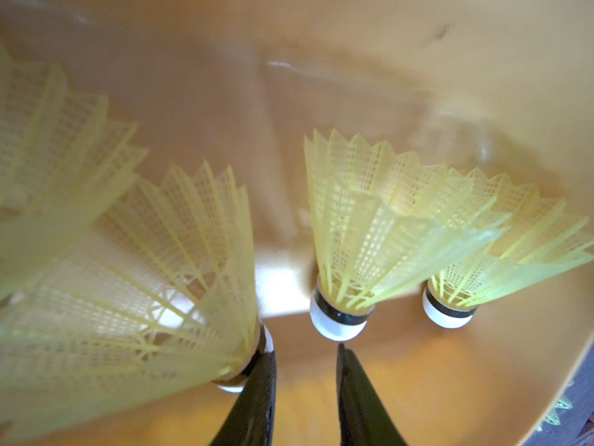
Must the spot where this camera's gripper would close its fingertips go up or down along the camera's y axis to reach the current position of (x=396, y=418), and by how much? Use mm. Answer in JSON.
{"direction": "down", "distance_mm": 41}

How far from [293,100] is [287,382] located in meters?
0.124

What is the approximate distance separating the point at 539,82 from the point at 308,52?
0.078m

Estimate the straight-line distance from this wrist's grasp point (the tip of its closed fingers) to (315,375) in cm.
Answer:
4.7

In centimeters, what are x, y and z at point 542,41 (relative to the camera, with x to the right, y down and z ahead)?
(6.6, -4.5, 6.4)

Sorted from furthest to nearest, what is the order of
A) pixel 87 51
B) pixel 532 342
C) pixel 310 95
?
1. pixel 532 342
2. pixel 310 95
3. pixel 87 51

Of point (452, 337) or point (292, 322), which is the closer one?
point (292, 322)

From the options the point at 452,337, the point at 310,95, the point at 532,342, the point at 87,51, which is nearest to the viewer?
the point at 87,51

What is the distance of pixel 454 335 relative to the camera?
147mm

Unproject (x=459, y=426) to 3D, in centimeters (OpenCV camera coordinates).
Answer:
(8.0, 9.3, 12.0)

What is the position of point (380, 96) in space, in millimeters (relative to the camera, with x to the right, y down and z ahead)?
(34, -48, 100)

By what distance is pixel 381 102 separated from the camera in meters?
0.101

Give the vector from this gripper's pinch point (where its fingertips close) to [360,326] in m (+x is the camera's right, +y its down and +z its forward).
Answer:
(0.023, -0.009, 0.009)

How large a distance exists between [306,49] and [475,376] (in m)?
0.169

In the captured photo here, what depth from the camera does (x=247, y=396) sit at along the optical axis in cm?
7.2

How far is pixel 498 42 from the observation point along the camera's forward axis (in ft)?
0.220

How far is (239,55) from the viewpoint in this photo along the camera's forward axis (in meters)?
0.080

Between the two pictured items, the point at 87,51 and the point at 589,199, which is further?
the point at 589,199

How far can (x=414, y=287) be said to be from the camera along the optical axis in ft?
0.481

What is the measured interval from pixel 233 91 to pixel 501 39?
0.079 metres

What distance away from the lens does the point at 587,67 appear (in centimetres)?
6.9

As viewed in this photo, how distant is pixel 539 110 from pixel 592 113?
0.049 ft

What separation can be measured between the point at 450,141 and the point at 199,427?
0.167 meters

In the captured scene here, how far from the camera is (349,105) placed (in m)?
0.097

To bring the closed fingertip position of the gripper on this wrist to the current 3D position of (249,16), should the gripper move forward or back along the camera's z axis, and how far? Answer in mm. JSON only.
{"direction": "back", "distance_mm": 22}

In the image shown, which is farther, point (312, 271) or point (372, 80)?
point (312, 271)

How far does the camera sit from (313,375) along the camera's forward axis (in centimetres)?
13.3
